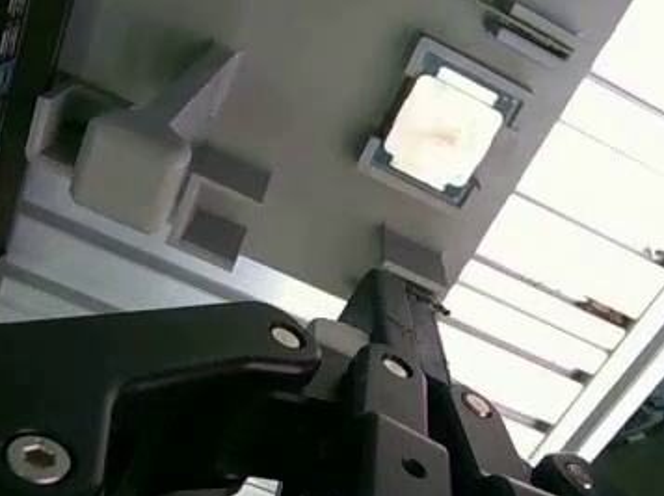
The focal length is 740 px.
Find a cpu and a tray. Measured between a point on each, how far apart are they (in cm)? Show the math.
Cpu: at (439, 129), depth ≈ 32.6 cm
Tray: at (305, 21), depth ≈ 31.9 cm
Offset in the image plane ≈ 7.4 cm
Depth offset = 32.6 - 31.9 = 0.7 cm
Distance = √(offset in the image plane² + depth offset²) = √(7.4² + 0.7²) = 7.4 cm
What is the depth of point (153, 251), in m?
0.386
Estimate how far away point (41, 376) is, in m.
0.081
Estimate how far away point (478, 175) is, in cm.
35.0
